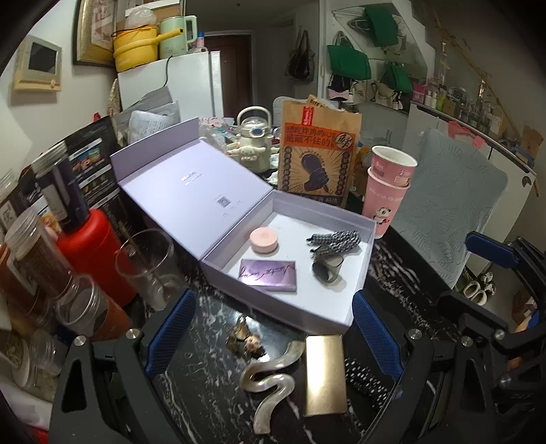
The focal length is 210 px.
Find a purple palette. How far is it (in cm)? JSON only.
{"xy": [269, 275], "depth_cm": 31.8}
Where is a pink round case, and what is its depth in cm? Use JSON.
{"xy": [263, 241], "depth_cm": 36.7}
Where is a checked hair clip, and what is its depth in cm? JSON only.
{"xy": [336, 241], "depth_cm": 37.6}
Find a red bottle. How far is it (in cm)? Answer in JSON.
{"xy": [96, 253], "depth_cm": 20.9}
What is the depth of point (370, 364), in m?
0.221
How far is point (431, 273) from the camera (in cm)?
33.0
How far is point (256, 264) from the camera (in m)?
0.335
